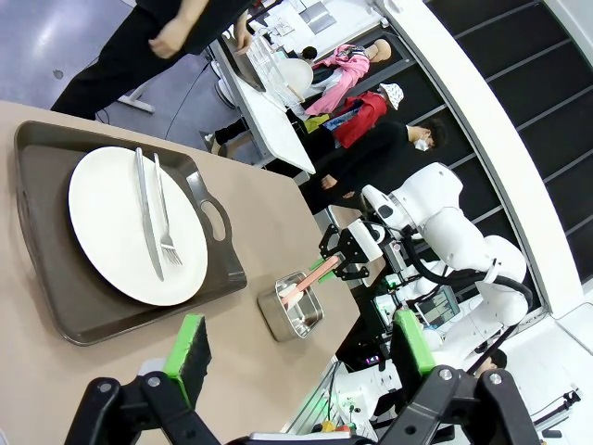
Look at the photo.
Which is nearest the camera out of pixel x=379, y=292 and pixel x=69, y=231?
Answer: pixel x=69, y=231
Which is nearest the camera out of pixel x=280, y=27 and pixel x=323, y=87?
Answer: pixel x=323, y=87
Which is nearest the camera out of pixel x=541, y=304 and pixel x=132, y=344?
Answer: pixel x=132, y=344
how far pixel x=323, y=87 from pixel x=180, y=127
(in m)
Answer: 1.15
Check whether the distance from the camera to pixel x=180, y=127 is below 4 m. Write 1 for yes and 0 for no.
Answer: 1
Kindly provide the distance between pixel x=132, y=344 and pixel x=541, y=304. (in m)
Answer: 4.64
